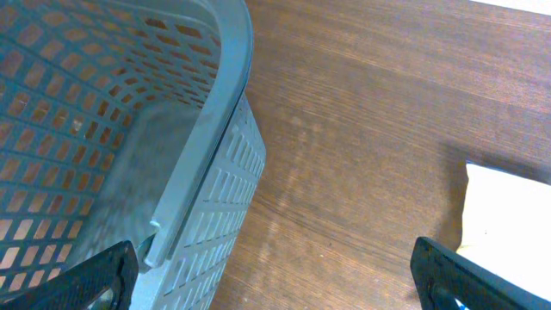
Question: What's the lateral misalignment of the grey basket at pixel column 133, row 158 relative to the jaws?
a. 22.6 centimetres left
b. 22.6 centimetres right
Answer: a

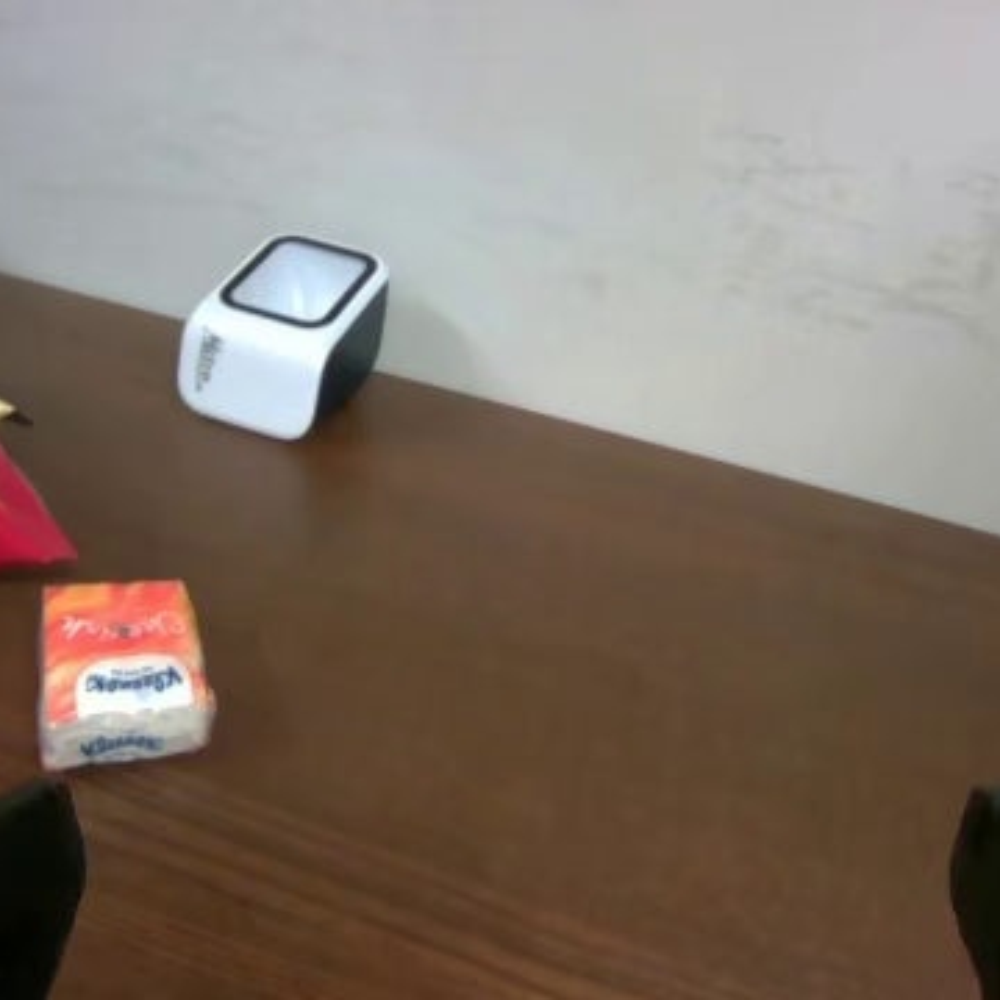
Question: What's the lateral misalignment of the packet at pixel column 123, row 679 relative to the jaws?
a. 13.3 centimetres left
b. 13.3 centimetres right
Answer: a

